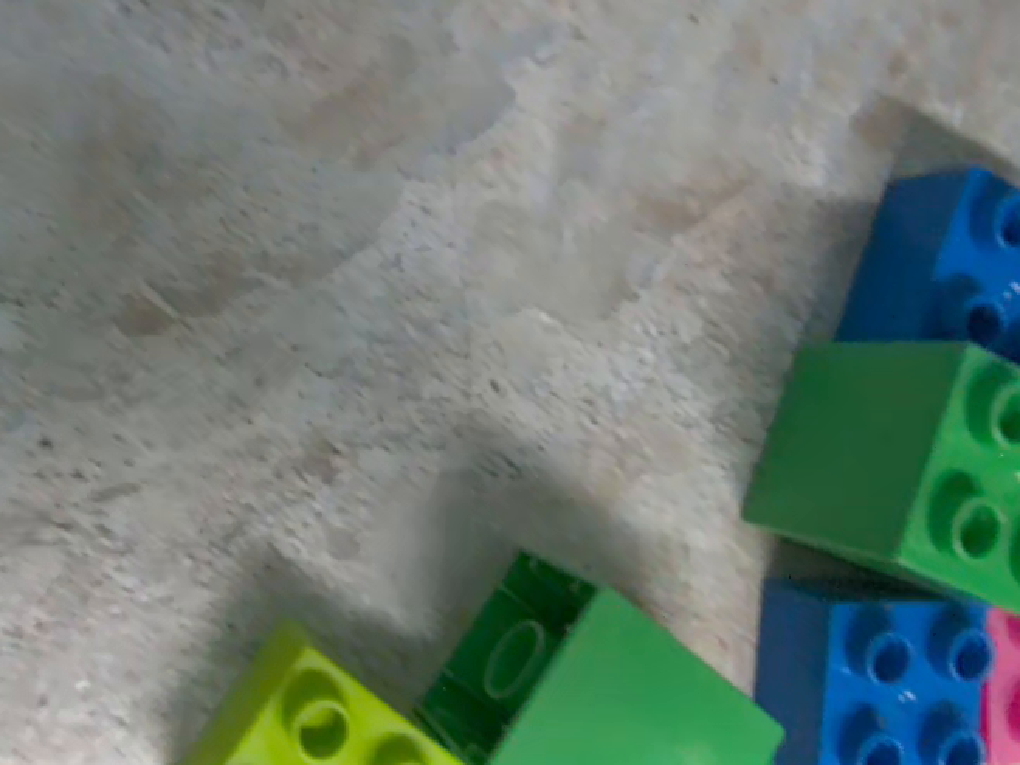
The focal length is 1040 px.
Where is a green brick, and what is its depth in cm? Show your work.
Location: (940, 466)
Endpoints: (902, 575), (980, 350)
Span in the image = √((980 − 902)² + (575 − 350)²) = 238 px
True span ≈ 3.3 cm
Distance from the camera = focal length × true span / span in the image = 1040 × 3.3 / 238 = 14.4 cm
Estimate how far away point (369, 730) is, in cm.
15.3
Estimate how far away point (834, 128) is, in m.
0.18
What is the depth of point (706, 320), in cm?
18.2
